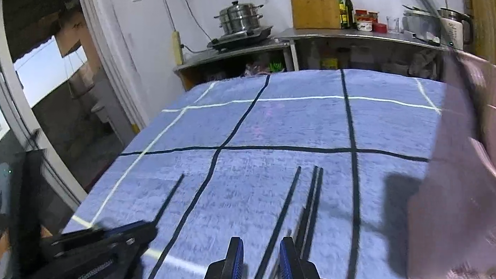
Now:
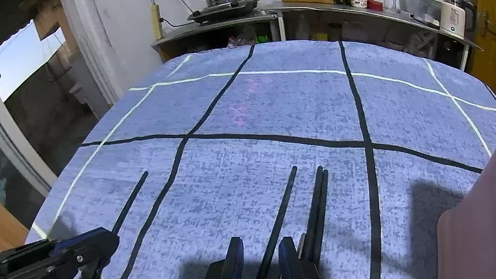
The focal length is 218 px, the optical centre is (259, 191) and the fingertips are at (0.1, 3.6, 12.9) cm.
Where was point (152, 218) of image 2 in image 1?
[194, 204]
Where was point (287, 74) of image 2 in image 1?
[297, 100]
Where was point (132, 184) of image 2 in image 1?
[174, 182]
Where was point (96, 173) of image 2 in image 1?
[141, 174]
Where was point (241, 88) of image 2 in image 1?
[260, 112]
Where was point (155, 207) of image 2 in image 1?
[196, 196]
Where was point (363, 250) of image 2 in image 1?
[347, 217]
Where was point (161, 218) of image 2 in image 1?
[201, 203]
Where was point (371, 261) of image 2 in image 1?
[353, 224]
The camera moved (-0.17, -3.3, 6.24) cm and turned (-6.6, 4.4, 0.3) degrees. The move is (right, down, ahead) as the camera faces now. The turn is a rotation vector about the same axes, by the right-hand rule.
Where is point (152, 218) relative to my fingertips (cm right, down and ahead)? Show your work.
Same point in image 1: (194, 204)
Lens distortion: large, but it has little effect on this depth
Corrected for the turn = (194, 204) rotated by (6.6, -4.4, -0.3) degrees = (175, 179)
Shift in y = 179 - 218 = -39 px
Pixels from centre = 179 - 191 = -12 px
Depth = (focal length * move down - pixels from centre * move ahead) / shift = (218 * (-3.3) - (-12) * 6.24) / (-39) = (-719.4 - (-74.88)) / (-39) = -644.52 / (-39) = 16.5 cm
Right of the camera ≈ -8.9 cm
Down from the camera ≈ 2.3 cm
From the fingertips = (right, down, depth) - fingertips = (-8.9, 2.3, 16.5) - (0.1, 3.6, 12.9) = (-9.0, -1.3, 3.6) cm
Between the fingers? no
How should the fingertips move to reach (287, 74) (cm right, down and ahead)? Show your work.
Same point in image 1: (297, 100)
Lens distortion: too large to triangulate
Estimated depth ≈ 26.0 cm
Right of the camera ≈ 3.9 cm
Down from the camera ≈ -15.6 cm
From the fingertips = (right, down, depth) - fingertips = (3.9, -15.6, 26.0) - (0.1, 3.6, 12.9) = (3.8, -19.2, 13.1) cm
Between the fingers? no
